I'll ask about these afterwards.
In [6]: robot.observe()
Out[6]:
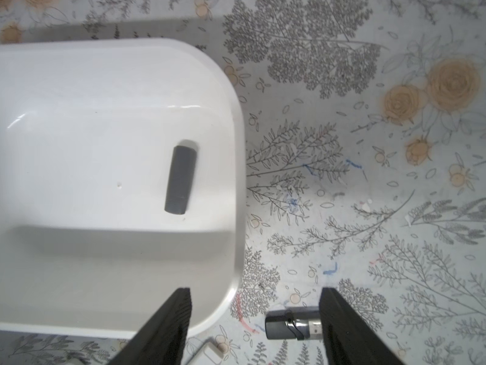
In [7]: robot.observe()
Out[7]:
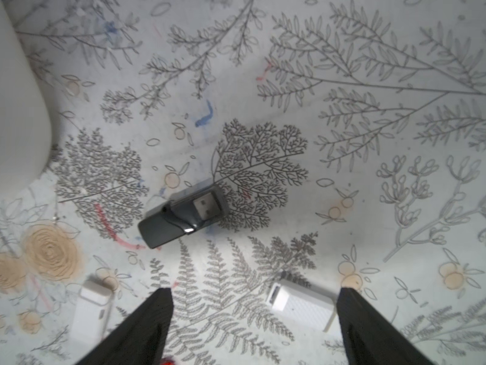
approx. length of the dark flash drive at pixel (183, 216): 5 centimetres
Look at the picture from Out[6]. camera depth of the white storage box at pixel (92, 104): 18 centimetres
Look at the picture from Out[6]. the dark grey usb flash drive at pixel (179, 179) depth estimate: 17 centimetres
